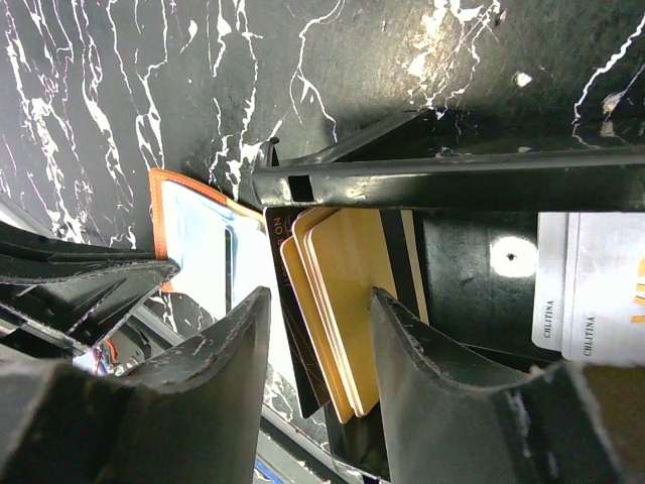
### How far away does the surface at (x=352, y=282) sit from the point where this was shot (cm)?
13.7cm

### Estimate depth: the surface at (x=556, y=355). In cm, please.
16.2cm

### Tell me: the surface at (x=438, y=107) or the surface at (x=388, y=393), which is nearer the camera?
the surface at (x=388, y=393)

### Farther one, the surface at (x=363, y=291) or the surface at (x=201, y=365)?
the surface at (x=363, y=291)

### Work out how far the surface at (x=262, y=219) is from the camera's viewpoint. In cm, please.
22.4cm

### How far does the surface at (x=556, y=355) sit from the surface at (x=388, y=393) (cm)?
9.2cm

